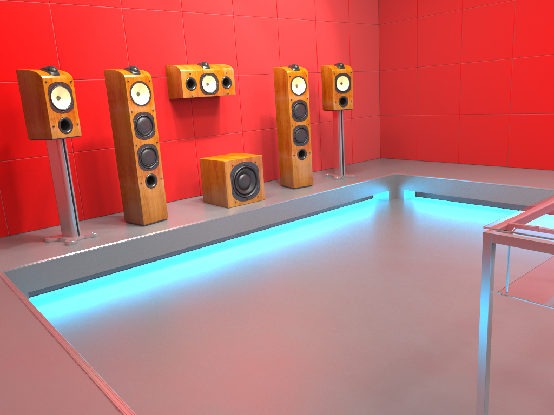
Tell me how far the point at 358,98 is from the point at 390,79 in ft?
1.48

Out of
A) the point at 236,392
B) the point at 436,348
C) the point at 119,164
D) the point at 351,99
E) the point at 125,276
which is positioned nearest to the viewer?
the point at 236,392

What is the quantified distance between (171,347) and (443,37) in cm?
416

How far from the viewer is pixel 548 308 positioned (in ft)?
7.45

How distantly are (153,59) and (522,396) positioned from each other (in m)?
3.28

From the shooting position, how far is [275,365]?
1945 mm

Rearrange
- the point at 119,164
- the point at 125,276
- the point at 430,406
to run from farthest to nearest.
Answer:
the point at 119,164 → the point at 125,276 → the point at 430,406

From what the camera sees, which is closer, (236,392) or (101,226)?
(236,392)

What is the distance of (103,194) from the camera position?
3606mm

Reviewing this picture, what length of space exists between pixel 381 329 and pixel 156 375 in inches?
39.3

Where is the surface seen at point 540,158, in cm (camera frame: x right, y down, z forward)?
(239, -45, 435)

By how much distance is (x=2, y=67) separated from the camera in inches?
121

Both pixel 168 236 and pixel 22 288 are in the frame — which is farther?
pixel 168 236

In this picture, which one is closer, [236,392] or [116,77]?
[236,392]

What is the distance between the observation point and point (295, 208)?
3829mm

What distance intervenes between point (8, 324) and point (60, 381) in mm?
579

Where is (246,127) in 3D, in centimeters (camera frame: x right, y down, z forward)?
(-28, -73, 438)

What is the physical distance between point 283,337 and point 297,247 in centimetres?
130

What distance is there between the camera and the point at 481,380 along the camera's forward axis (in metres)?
1.37

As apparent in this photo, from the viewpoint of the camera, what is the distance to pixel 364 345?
2.05 m

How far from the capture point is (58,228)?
3.34 metres

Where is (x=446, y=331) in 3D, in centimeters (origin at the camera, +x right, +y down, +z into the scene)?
(75, 55, 212)

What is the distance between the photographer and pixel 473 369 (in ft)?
5.99
